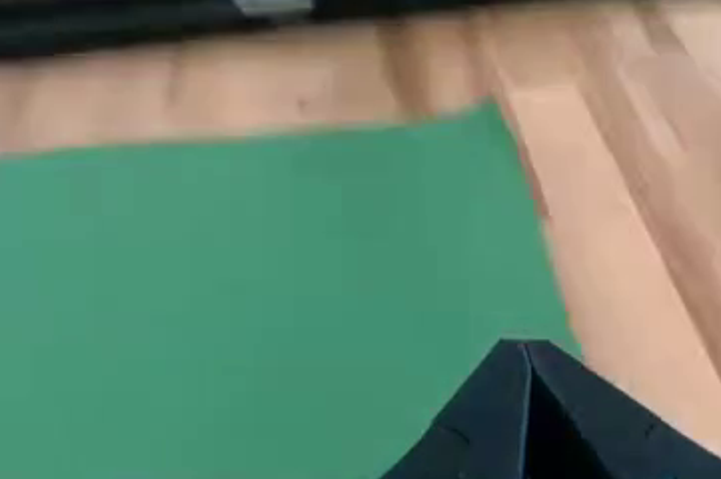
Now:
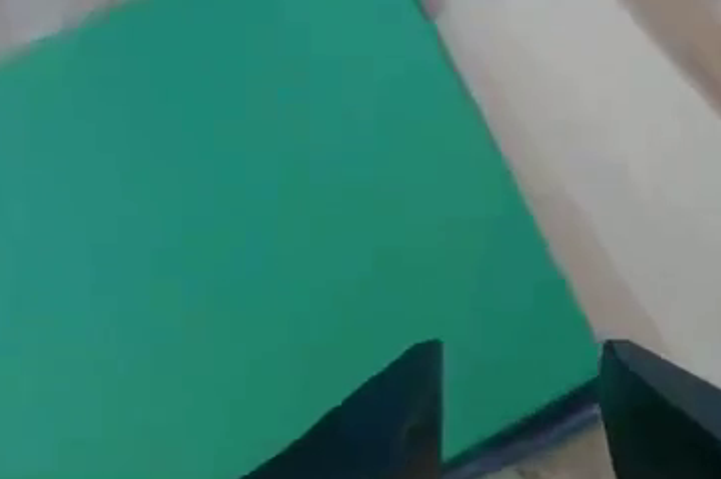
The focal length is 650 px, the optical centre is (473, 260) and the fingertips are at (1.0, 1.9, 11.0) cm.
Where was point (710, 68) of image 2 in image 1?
[703, 316]
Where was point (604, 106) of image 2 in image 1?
[638, 322]
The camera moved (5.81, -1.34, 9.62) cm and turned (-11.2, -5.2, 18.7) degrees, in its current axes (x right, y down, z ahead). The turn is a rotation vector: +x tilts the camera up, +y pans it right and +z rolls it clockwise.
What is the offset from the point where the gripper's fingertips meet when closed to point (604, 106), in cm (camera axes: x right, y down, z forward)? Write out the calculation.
In image 1: (638, 322)
Lens distortion: small
Corrected for the turn = (638, 322) rotated by (11.2, 5.2, -18.7) degrees = (694, 128)
Shift in x = 694 - 604 = 90 px
Pixels from centre = 694 - 473 = 221 px
Depth = (focal length * move right - pixels from centre * move ahead) / shift = (650 * 5.81 - 221 * 9.62) / 90 = (3776.5 - 2126.02) / 90 = 1650.48 / 90 = 18.3 cm
Right of the camera = (x - centre x) * depth / focal length = (604 - 473) * 18.3 / 650 = 3.7 cm
Down from the camera = (y - centre y) * depth / focal length = (106 - 260) * 18.3 / 650 = -4.3 cm
From the fingertips = (right, down, depth) - fingertips = (3.7, -4.3, 18.3) - (1.0, 1.9, 11.0) = (2.7, -6.2, 7.3) cm
If I closed now, would that point be between the fingertips? no
